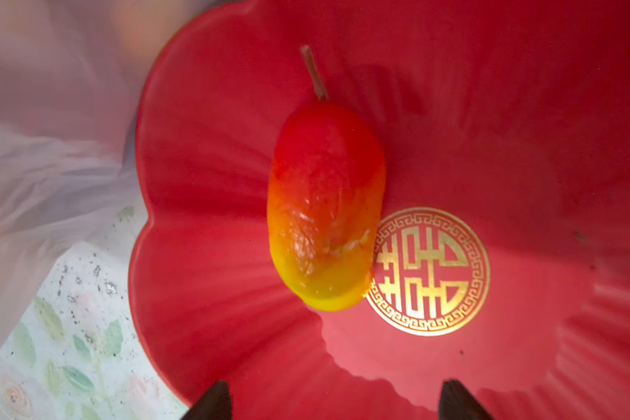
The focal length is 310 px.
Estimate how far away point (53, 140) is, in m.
0.103
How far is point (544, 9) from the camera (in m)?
0.095
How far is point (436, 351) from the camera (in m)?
0.154
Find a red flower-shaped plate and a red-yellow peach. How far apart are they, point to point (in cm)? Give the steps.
Red flower-shaped plate: at (571, 121), depth ~ 11.3 cm
Red-yellow peach: at (326, 207), depth ~ 11.0 cm
Gap across the image ~ 9.5 cm
Depth gap = 11.3 - 11.0 = 0.3 cm
Distance = sqrt(gap across the image**2 + depth gap**2) = sqrt(9.5**2 + 0.3**2) = 9.5 cm
